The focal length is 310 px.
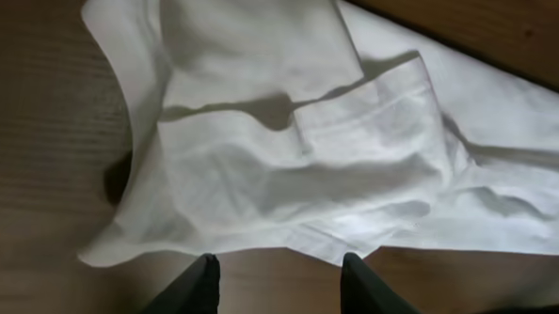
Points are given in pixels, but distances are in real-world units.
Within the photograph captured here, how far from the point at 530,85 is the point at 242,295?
29.0 centimetres

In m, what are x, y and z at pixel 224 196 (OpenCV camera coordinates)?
(-0.030, 0.022, 0.168)

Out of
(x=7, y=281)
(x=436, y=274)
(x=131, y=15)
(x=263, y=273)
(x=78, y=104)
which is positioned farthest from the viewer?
(x=436, y=274)

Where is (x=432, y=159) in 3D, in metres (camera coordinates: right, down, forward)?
(0.099, 0.002, 0.199)

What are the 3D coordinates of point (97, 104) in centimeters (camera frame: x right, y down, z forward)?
(-9.6, -2.7, 15.8)

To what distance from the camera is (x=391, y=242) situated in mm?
274

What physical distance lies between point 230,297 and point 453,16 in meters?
0.275

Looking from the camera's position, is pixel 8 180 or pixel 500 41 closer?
pixel 8 180

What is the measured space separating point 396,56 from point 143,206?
168mm

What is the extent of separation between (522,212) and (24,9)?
1.372 feet

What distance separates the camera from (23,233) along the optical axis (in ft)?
0.605

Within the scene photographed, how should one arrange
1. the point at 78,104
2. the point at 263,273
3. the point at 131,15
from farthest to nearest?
the point at 263,273 → the point at 78,104 → the point at 131,15

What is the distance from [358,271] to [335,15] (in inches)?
5.04

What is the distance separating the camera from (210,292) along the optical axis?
0.281ft

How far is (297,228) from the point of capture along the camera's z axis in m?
0.225

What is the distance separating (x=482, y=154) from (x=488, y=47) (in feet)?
0.293

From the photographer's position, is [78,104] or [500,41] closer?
[78,104]

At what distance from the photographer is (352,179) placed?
0.192 meters

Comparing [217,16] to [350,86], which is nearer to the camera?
[217,16]

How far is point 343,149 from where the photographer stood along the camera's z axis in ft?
0.603

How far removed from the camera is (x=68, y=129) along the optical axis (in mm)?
160

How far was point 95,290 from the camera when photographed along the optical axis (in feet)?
0.737

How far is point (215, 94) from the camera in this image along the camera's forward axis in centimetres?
14.8
